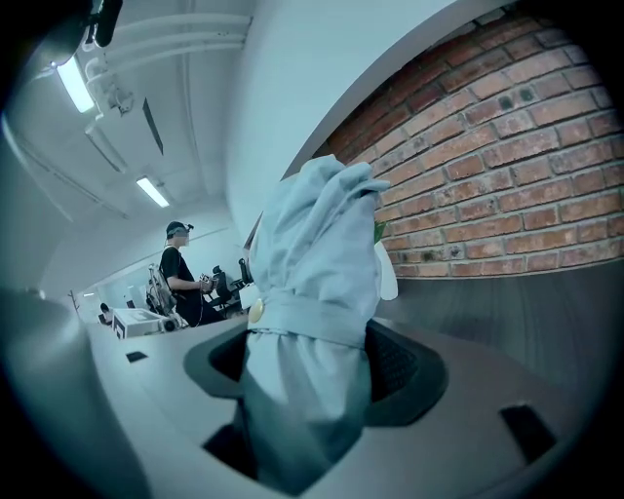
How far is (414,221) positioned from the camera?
451 mm

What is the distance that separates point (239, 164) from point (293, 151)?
1.32 m

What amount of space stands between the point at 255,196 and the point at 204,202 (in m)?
3.34

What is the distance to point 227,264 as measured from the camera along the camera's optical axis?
354.2 cm

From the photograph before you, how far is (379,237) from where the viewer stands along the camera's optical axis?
0.46 m

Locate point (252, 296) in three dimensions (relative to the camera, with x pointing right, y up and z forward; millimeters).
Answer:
(-535, -455, 1216)

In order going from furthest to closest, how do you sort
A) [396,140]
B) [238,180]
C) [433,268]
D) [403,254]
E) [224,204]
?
[224,204] → [238,180] → [403,254] → [433,268] → [396,140]

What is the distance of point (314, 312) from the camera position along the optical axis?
0.209 feet

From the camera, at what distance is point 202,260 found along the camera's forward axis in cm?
329.5

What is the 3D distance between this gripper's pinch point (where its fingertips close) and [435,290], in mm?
500

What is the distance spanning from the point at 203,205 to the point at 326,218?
4716 millimetres

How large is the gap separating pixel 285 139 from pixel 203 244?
3.88 m

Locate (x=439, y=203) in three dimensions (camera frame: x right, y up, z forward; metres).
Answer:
(0.393, 0.132, 0.364)

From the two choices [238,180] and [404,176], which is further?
[238,180]

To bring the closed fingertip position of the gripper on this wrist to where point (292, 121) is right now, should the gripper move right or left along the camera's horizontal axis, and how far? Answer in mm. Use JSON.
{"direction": "left", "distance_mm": 88}

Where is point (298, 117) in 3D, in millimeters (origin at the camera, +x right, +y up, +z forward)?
(-59, 560, 521)

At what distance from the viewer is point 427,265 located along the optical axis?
45.5 cm

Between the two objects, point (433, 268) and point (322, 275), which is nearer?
point (322, 275)

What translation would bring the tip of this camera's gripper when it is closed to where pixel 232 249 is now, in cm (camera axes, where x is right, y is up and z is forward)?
(-212.4, -6.3, 354.6)

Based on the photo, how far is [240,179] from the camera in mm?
1722

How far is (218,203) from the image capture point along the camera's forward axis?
12.126 feet

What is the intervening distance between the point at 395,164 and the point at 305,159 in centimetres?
45.2

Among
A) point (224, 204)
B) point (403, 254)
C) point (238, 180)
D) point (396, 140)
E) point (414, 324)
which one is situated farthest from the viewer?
point (224, 204)

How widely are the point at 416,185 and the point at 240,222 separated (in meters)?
2.92

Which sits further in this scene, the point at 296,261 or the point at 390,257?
the point at 390,257

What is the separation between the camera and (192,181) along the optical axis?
8.972ft

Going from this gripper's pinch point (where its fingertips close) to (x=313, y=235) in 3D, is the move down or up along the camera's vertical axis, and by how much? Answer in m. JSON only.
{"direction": "up", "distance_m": 0.058}
